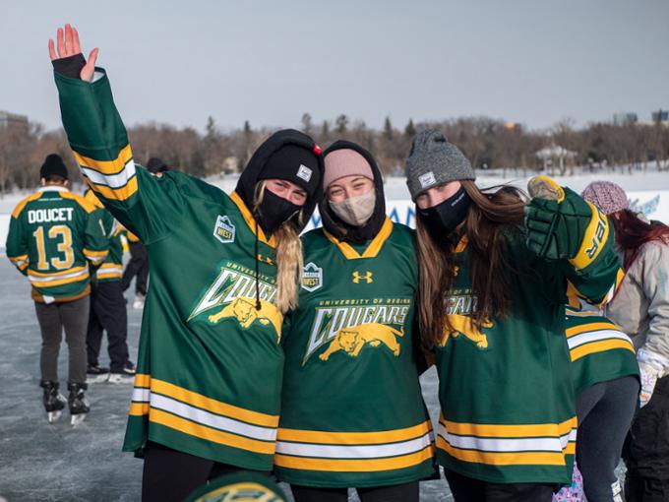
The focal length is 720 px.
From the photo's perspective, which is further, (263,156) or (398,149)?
(398,149)

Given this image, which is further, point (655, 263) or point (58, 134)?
point (58, 134)

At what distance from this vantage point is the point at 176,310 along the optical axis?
2275mm

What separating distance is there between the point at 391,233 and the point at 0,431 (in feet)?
11.9

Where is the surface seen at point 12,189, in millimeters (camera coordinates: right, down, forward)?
(-19745, -3768, 44125)

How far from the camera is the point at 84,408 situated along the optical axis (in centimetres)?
513

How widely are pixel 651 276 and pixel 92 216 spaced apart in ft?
13.6

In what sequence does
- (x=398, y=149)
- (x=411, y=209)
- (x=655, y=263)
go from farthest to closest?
(x=398, y=149)
(x=411, y=209)
(x=655, y=263)

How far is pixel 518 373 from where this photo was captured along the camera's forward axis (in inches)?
88.0

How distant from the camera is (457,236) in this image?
95.2 inches

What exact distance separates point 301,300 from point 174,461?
65 cm

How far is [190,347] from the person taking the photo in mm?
2242

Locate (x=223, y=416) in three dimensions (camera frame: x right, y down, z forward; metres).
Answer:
(-0.35, 0.52, 2.25)

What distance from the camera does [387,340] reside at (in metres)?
2.40

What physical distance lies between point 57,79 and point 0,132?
2018 inches

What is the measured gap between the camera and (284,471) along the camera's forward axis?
2434 mm

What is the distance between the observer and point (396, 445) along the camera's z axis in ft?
7.88

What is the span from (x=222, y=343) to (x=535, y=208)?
1.02 metres

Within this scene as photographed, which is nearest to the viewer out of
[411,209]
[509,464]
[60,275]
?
[509,464]

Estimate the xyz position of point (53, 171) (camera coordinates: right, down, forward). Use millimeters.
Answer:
(-2130, -601, 5461)

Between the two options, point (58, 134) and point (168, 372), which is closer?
point (168, 372)

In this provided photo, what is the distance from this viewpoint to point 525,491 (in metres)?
2.25

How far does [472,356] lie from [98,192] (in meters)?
1.27
